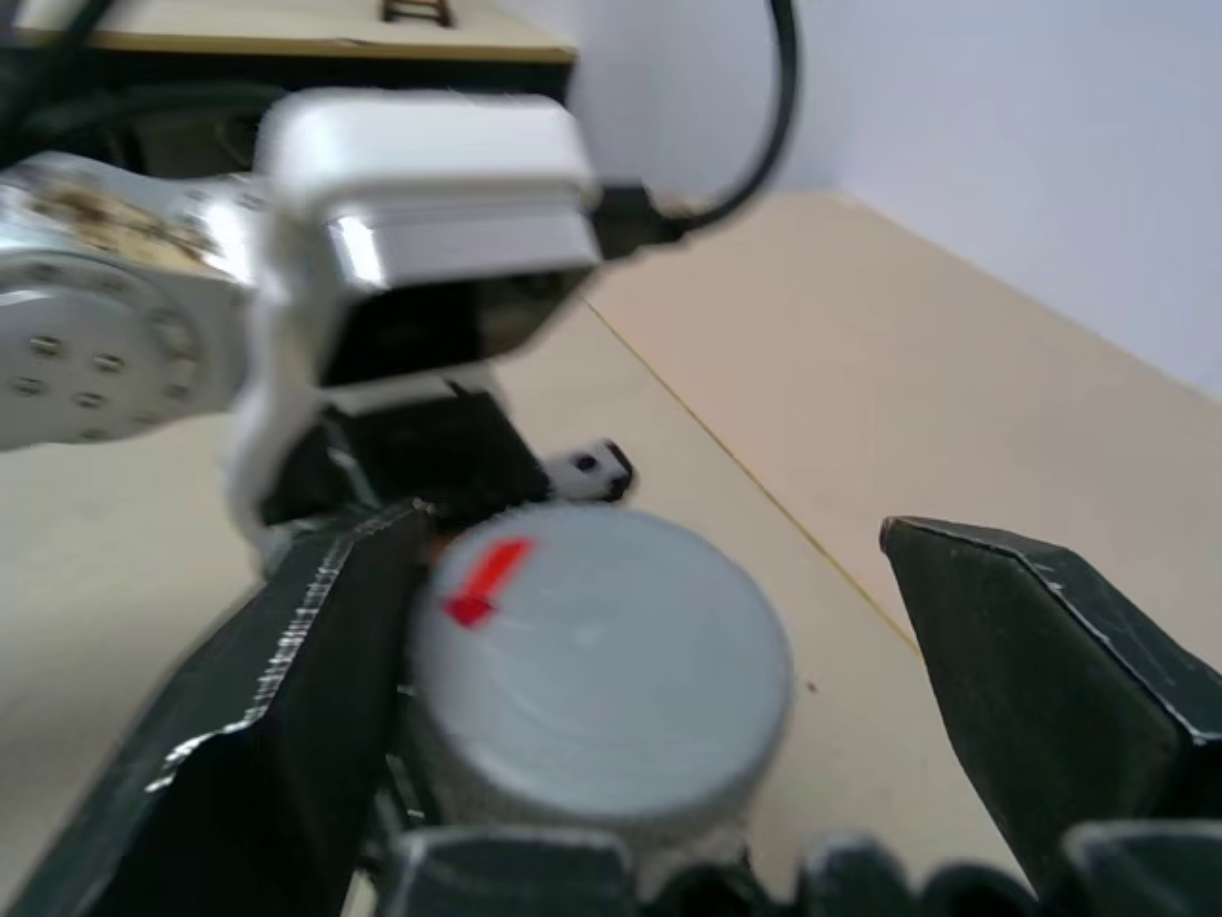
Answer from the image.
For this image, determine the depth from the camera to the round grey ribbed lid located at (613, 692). 8.2 cm.
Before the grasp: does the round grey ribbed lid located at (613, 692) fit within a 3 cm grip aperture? No.
